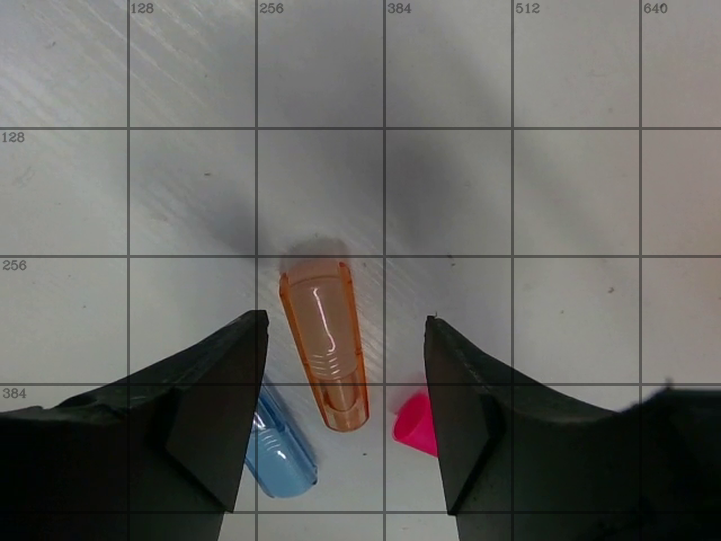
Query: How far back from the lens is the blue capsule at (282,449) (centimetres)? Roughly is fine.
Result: Approximately 20 cm.
